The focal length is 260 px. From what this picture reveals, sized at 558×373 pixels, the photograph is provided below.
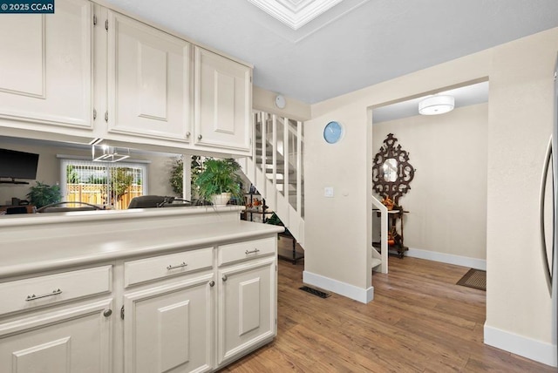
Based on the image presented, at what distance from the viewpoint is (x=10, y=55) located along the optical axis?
124cm

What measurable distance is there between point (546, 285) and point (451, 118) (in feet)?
9.88

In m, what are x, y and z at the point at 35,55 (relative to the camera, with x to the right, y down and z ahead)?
(-1.24, -0.67, 1.30)

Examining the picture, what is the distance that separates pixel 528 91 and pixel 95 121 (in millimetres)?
2860

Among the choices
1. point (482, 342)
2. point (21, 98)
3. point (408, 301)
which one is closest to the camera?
point (21, 98)

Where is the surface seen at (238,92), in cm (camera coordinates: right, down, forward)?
(-33, -77, 211)

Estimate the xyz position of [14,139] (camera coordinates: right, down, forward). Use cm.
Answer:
(-596, -105, 578)

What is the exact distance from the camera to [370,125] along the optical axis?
279cm

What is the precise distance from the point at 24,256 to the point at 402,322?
2740mm

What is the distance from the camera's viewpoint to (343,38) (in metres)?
1.83

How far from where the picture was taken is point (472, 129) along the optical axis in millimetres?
3863

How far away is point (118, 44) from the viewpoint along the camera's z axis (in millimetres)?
1541

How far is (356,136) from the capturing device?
2.83 metres

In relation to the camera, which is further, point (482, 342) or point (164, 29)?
point (482, 342)

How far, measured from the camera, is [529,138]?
1.82 meters

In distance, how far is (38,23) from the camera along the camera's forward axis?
1312 millimetres

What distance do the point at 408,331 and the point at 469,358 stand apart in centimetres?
44

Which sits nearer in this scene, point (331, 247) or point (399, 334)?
point (399, 334)

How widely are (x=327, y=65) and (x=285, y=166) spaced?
5.83ft

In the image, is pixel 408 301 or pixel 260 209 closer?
pixel 408 301

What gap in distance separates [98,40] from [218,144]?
92cm

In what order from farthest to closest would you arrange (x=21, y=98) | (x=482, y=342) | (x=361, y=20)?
1. (x=482, y=342)
2. (x=361, y=20)
3. (x=21, y=98)

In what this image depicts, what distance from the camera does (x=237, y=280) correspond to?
174cm
